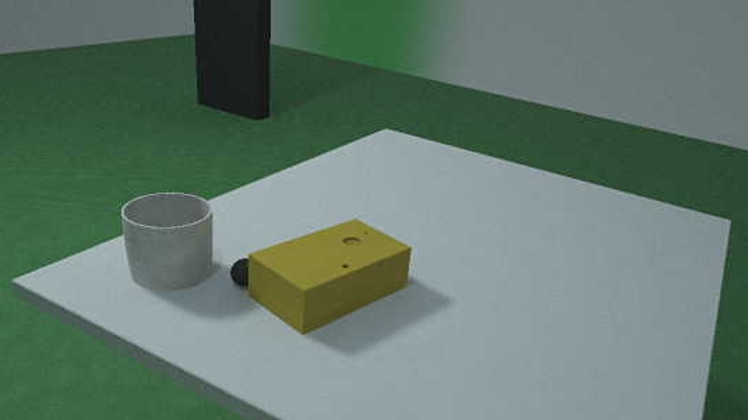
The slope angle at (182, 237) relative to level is 90 deg.
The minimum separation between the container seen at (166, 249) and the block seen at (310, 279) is 7.4 cm.
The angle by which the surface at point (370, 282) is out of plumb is 0 deg.
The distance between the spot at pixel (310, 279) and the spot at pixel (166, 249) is 21.1 cm.
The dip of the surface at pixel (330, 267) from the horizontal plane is 0 deg.
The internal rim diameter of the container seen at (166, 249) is 11.8 cm.
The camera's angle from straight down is 66 deg.
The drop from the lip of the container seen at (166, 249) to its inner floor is 9.8 cm.
